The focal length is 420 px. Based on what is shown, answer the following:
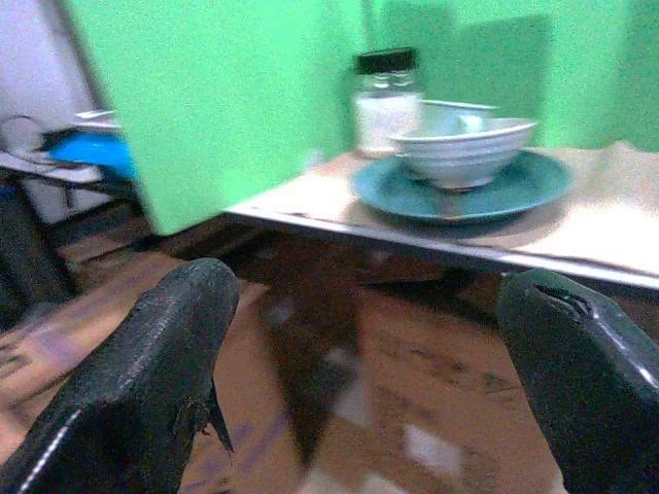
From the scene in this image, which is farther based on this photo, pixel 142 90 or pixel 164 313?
pixel 142 90

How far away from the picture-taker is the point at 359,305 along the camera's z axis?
689 millimetres

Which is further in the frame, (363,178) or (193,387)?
(363,178)

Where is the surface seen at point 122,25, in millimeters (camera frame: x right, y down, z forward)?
(-209, -220, 410)

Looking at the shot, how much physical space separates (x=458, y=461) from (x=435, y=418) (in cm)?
9.1

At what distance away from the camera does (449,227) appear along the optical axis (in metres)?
0.403

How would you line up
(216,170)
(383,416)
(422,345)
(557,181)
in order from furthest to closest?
(383,416)
(422,345)
(216,170)
(557,181)

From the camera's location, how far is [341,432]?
96.8 centimetres

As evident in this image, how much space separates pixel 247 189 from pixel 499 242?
0.329m

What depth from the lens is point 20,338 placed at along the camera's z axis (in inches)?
25.44

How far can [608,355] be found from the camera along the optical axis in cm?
6.5

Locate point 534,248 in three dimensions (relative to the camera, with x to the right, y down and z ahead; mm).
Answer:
(170, 0, 352)

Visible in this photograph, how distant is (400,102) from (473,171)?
0.728ft

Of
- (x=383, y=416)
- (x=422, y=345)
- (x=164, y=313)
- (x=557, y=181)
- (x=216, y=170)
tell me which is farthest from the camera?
(x=383, y=416)

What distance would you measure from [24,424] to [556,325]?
24.42 inches

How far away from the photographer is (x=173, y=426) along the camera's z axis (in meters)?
0.068

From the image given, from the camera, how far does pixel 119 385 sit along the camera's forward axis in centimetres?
5.8

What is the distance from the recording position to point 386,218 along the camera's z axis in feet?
1.455

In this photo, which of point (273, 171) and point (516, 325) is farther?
point (273, 171)

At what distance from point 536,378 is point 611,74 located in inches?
23.13

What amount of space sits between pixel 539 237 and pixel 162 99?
406 mm

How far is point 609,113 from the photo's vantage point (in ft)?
1.767

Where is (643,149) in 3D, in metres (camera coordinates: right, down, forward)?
(0.398, -0.127, 0.536)
